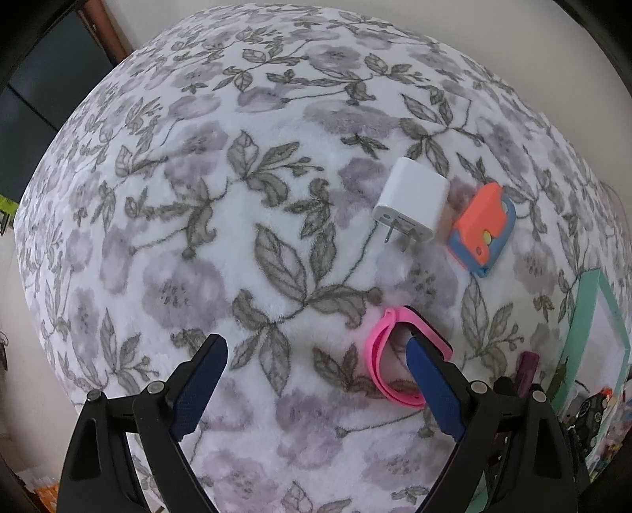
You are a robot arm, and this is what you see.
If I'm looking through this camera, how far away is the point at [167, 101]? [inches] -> 7.6
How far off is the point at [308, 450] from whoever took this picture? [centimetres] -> 13.3
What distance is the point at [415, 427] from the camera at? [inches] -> 5.3
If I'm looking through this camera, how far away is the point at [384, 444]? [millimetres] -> 133
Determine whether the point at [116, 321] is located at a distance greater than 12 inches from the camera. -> no
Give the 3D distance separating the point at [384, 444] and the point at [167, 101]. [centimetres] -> 39.5
